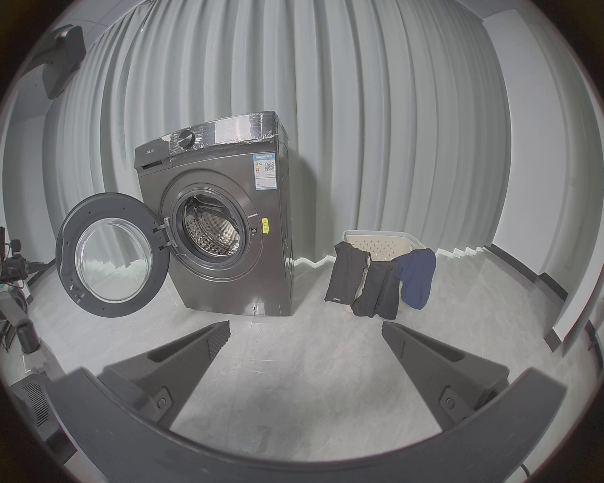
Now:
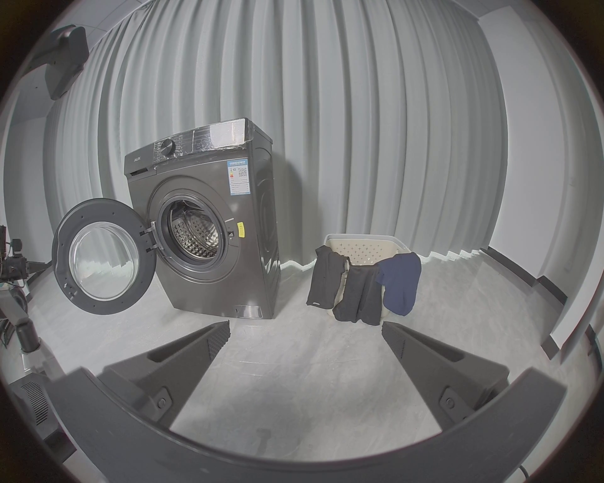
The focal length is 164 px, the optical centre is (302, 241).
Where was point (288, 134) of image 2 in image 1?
[301, 131]
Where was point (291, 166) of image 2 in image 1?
[305, 162]
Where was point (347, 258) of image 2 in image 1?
[369, 254]
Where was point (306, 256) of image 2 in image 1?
[318, 252]
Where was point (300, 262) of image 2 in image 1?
[312, 259]
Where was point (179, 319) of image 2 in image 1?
[192, 319]
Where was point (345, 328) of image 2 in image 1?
[363, 323]
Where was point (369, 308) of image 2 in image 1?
[387, 302]
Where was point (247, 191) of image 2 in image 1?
[274, 186]
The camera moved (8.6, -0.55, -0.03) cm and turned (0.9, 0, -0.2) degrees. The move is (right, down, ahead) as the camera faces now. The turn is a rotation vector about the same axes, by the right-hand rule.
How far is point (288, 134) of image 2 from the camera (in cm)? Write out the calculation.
Same point in image 1: (301, 131)
Lens distortion: too large to triangulate
Depth by eye ≈ 90.0 cm
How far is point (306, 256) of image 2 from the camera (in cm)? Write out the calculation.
Same point in image 1: (318, 252)
Lens distortion: small
Without the rotation = (318, 252) rotated by (-0.9, 0, 0.2) degrees = (318, 255)
Disparity in x = 318 - 306 = 12 px
Pixels from centre = 318 - 302 = 16 px
Depth = (focal length · move right - pixels from centre · move ahead) / disparity = (164 · 8.6 - 16 · (-0.03)) / 12 = (1410.4 - (-0.48)) / 12 = 1410.88 / 12 = 117.6 cm
